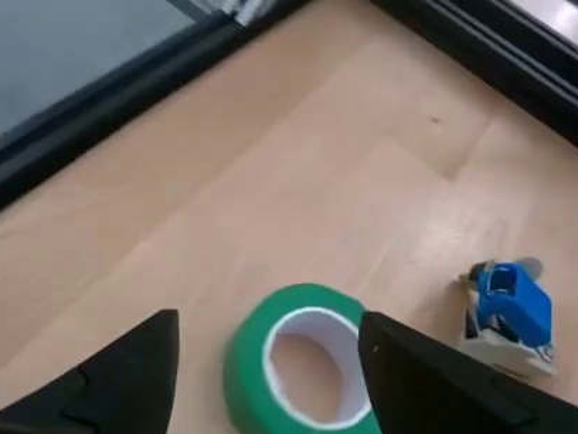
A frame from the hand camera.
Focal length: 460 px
Input: Which side of the green tape roll located at [303, 372], right or left from the camera's view, is nearer to the small blue stapler located at [510, 308] for a hand to reach in?
A. right
B. left
Output: A.
Input: Hit the small blue stapler located at [510, 308] sideways toward the nearest side edge of the frame. Which way is that, left or right?
A. right
B. left
Output: A.
